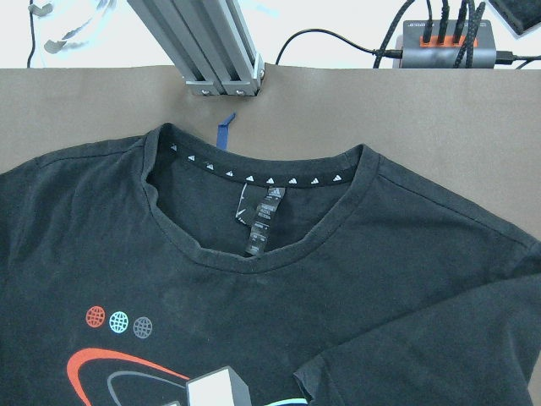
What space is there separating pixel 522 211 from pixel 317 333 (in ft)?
0.61

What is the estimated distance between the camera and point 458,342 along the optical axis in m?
0.28

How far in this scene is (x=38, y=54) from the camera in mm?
549

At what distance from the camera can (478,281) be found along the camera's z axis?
294 millimetres

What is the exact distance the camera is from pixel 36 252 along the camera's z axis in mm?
364

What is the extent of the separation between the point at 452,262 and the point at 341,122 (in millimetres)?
146

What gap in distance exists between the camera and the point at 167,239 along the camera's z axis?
1.120ft

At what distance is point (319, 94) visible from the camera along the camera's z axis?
35.0 cm

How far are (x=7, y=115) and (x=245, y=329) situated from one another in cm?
33.5

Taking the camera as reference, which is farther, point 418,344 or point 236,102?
point 236,102

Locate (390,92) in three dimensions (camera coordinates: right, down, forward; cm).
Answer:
(10.3, -9.5, 34.0)

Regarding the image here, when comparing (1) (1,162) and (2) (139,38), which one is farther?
(2) (139,38)

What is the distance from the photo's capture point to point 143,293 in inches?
13.32

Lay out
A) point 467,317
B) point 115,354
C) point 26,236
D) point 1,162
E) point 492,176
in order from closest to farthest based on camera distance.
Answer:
point 467,317
point 492,176
point 115,354
point 26,236
point 1,162

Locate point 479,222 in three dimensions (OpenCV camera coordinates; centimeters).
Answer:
(15.9, 1.6, 29.9)

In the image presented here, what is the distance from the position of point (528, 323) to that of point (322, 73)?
25.5cm

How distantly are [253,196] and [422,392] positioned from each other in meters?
0.20

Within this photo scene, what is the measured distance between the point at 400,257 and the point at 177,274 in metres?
0.18

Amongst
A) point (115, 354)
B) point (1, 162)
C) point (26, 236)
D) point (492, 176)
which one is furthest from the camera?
point (1, 162)

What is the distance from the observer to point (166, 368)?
12.66 inches

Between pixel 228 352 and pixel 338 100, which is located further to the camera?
pixel 338 100

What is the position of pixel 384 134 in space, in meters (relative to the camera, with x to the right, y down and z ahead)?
(0.096, -0.058, 0.333)

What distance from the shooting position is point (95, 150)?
1.233 ft
